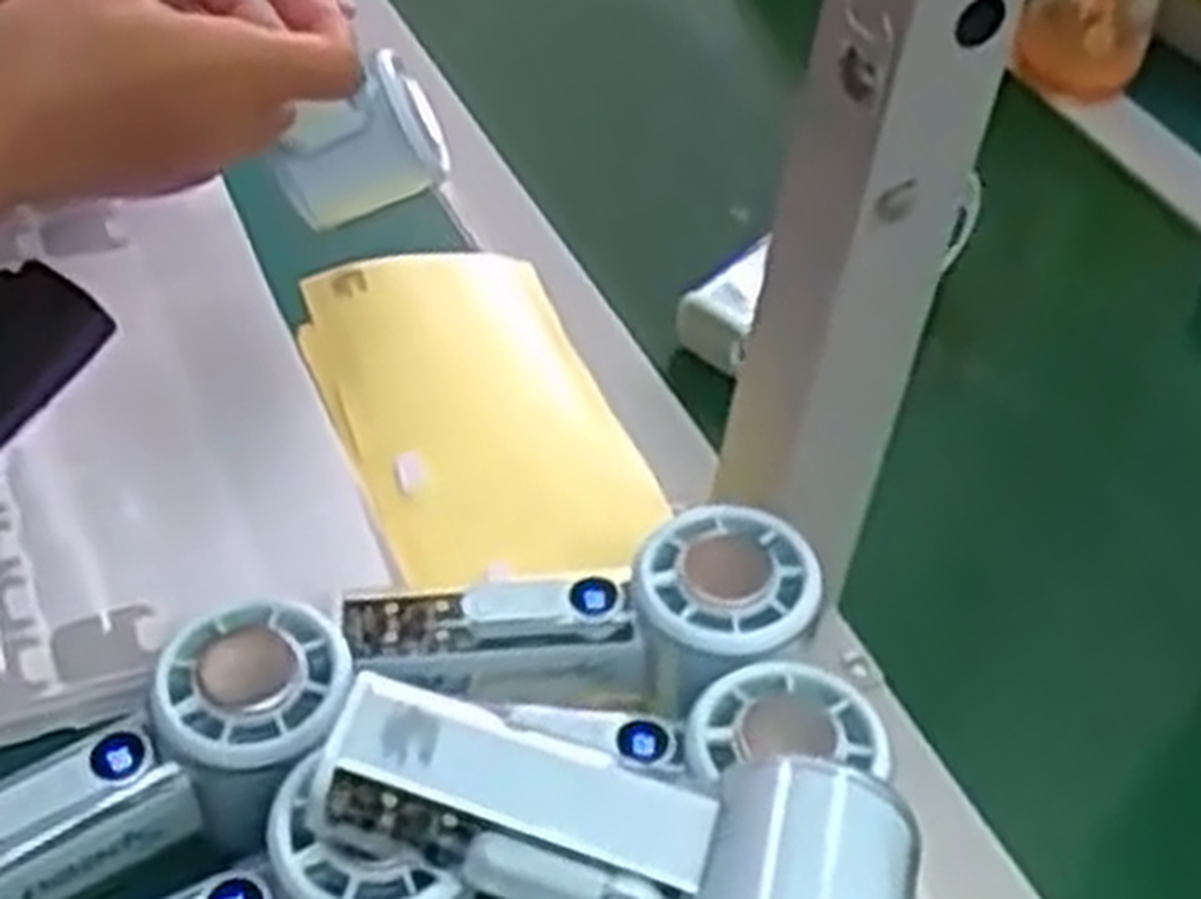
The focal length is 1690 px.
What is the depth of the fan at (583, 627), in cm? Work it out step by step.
Edges: (358, 669), (810, 549)
Real size ≈ 14.3 cm
Size in the image = √((810 − 358)² + (669 − 549)²) = 468 px
Depth = focal length × real size ÷ size in the image = 1690 × 14.3 ÷ 468 = 51.6 cm
